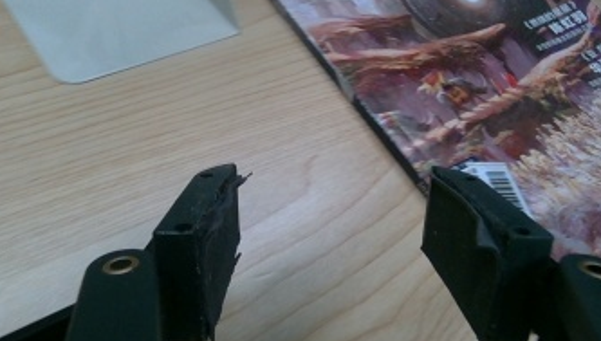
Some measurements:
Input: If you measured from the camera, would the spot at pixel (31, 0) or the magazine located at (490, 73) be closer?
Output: the spot at pixel (31, 0)
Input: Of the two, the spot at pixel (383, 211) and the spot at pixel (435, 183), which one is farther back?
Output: the spot at pixel (383, 211)
